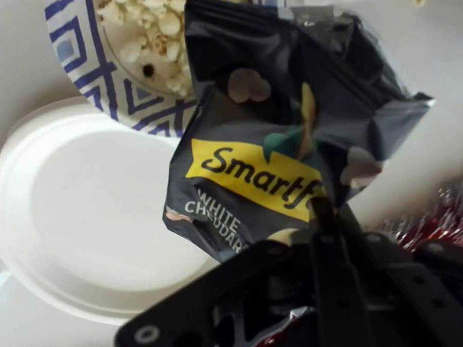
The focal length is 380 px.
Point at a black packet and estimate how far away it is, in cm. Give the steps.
Location: (287, 141)
Opposite edges: (188, 125), (398, 146)
Size in the image = √((398 − 188)² + (146 − 125)²) = 211 px
Actual size ≈ 8.3 cm
Distance from the camera = focal length × actual size / size in the image = 380 × 8.3 / 211 = 14.9 cm
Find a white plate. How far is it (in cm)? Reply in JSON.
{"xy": [88, 248], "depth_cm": 35.4}
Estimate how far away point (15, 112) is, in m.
0.293
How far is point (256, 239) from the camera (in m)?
0.167
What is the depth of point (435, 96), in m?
0.302
